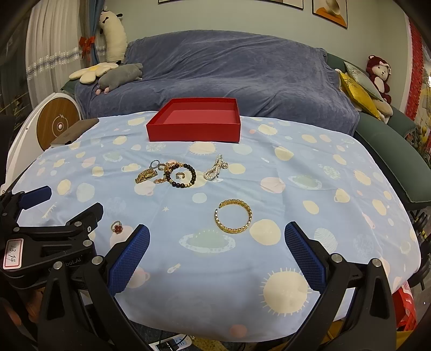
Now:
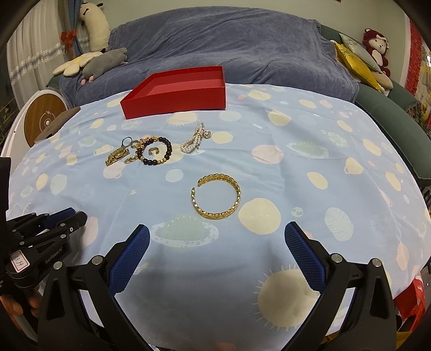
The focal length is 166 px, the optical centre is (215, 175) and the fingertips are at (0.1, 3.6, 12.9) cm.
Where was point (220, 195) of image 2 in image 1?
[236, 215]
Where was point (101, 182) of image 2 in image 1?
[133, 197]
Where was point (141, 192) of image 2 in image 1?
[172, 209]
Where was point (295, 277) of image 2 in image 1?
[291, 277]
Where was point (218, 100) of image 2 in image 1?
[234, 134]
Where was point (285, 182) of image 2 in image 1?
[285, 208]
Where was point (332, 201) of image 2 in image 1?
[321, 223]
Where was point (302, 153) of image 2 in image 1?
[300, 184]
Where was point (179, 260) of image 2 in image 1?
[205, 262]
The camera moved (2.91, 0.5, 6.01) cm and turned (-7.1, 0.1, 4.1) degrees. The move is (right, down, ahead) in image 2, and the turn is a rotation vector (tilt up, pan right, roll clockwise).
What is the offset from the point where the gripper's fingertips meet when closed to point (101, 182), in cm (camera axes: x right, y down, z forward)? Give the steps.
Match in image 1: (133, 197)
Lens distortion: too large to triangulate
Depth: about 21.0 cm
Right of the camera: about -17.3 cm
Down from the camera: about 1.1 cm
From the fingertips = (right, down, depth) - fingertips = (-17.3, 1.1, 21.0) - (0.1, 3.6, 12.9) = (-17.4, -2.5, 8.1) cm
Is that point where the fingertips would close? no
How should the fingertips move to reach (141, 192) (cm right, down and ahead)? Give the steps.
Match in image 1: (172, 209)
Lens distortion: too large to triangulate
Depth: about 19.9 cm
Right of the camera: about -9.5 cm
Down from the camera: about 2.2 cm
From the fingertips = (right, down, depth) - fingertips = (-9.5, 2.2, 19.9) - (0.1, 3.6, 12.9) = (-9.6, -1.4, 7.0) cm
Is that point where the fingertips would close? no
